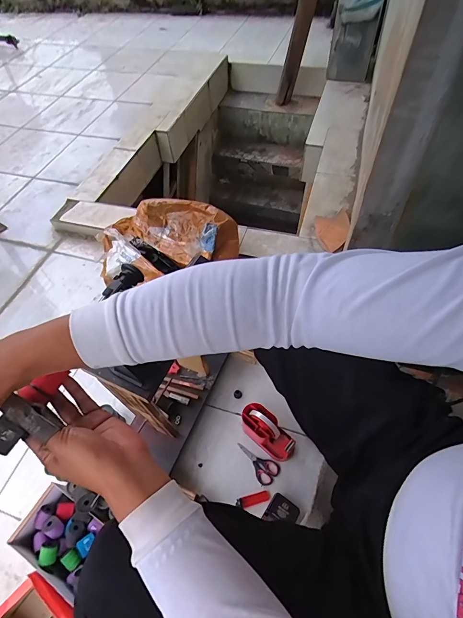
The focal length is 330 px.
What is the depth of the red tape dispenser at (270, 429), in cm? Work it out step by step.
Edge pixels: (243, 408), (291, 456)
True size across the line of sight ≈ 17.0 cm
Size in pixels = sqrt((291 - 243)^2 + (456 - 408)^2) = 68 px
Depth = focal length * true size / size in pixels = 330 * 17.0 / 68 = 82.5 cm
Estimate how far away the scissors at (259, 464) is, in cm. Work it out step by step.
Edge pixels: (239, 443), (263, 486)
True size across the line of sight ≈ 12.5 cm
Size in pixels = sqrt((263 - 239)^2 + (486 - 443)^2) = 49 px
Depth = focal length * true size / size in pixels = 330 * 12.5 / 49 = 84.2 cm
